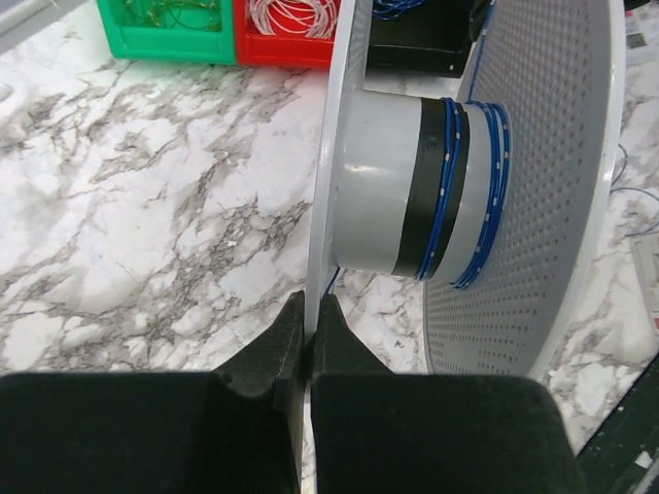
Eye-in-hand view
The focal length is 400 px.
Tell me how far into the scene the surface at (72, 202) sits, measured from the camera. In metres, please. 0.394 m
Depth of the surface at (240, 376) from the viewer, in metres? 0.075 m
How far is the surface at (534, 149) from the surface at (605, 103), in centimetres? 3.1 cm
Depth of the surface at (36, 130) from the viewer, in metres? 0.402 m
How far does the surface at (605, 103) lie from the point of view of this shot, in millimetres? 104 mm
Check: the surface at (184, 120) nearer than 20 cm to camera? no
